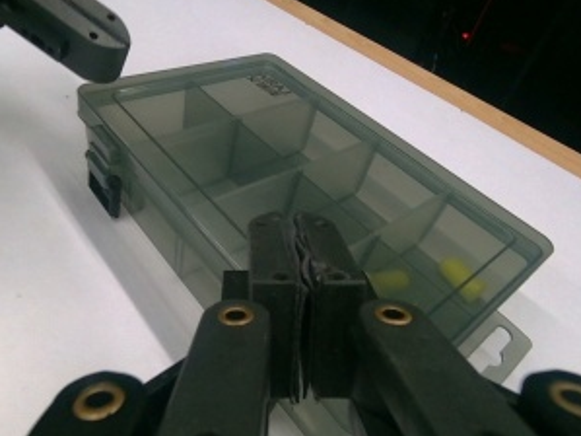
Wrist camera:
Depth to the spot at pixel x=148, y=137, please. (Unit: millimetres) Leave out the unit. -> 185
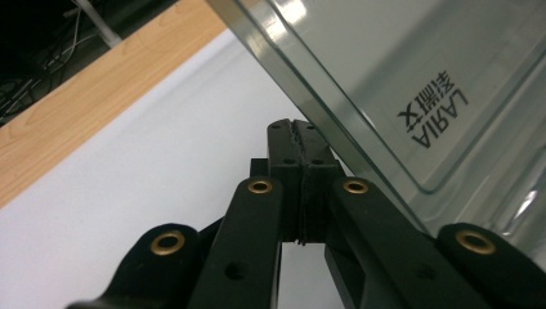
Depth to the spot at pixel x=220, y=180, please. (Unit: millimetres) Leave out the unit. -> 143
